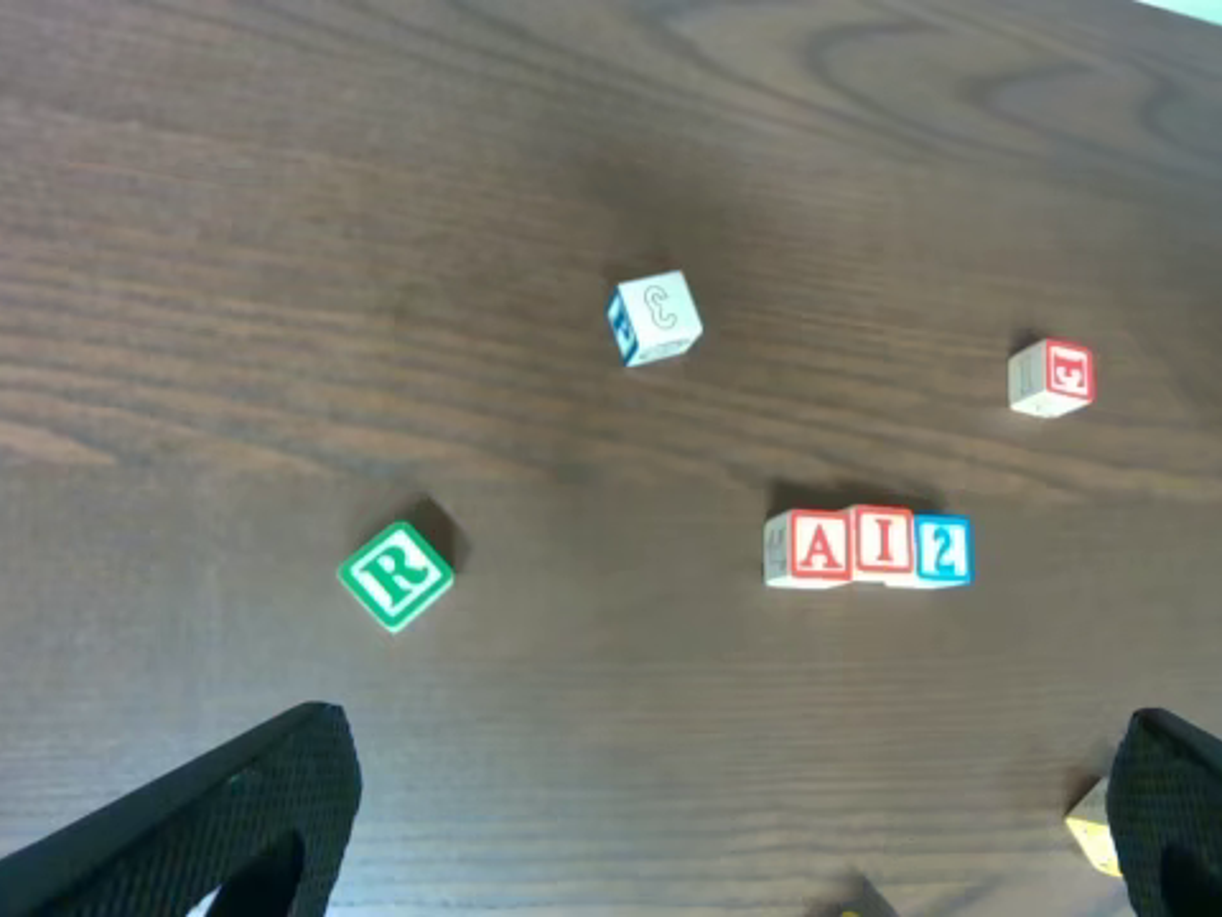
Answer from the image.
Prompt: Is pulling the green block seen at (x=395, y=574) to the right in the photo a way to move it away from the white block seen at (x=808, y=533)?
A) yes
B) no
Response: B) no

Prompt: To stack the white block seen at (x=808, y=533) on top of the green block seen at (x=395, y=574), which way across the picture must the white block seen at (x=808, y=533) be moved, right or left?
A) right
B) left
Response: B) left

